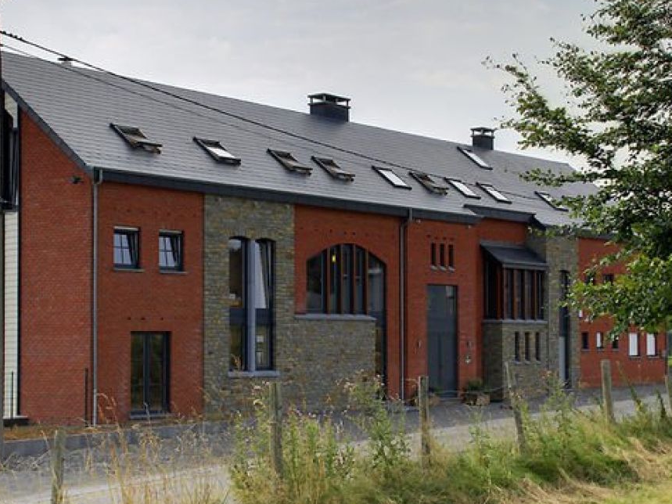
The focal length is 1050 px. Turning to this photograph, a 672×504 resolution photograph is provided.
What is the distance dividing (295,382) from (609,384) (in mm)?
12871

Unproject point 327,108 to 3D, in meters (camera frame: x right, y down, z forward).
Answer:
(-0.29, -4.81, 35.41)

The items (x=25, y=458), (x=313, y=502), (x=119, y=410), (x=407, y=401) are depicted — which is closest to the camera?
(x=313, y=502)

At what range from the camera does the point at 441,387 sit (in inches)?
1234

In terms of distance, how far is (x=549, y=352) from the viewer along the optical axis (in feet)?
115

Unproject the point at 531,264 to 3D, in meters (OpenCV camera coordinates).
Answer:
(6.46, 0.40, 34.58)

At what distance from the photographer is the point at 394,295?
29.6 m

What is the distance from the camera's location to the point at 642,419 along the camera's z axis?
1394 cm

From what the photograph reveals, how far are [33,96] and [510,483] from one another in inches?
670

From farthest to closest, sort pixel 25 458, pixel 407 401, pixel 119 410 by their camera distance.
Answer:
pixel 407 401, pixel 119 410, pixel 25 458

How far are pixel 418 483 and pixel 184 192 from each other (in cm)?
1518

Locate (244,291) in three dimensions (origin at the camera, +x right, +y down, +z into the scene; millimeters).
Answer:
(-2219, 960, 25482)

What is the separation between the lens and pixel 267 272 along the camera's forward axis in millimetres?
26022

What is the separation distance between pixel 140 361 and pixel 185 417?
5.98 feet

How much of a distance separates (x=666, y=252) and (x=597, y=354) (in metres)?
21.8

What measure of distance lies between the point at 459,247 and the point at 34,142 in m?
13.7

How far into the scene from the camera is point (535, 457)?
1109 cm

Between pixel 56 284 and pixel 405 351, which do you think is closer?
pixel 56 284

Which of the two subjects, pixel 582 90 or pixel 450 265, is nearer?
pixel 582 90

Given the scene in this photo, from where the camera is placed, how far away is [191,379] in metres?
23.7

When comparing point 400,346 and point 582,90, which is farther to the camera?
point 400,346

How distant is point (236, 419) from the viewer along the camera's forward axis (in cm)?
964

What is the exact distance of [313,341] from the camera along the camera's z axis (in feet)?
88.1
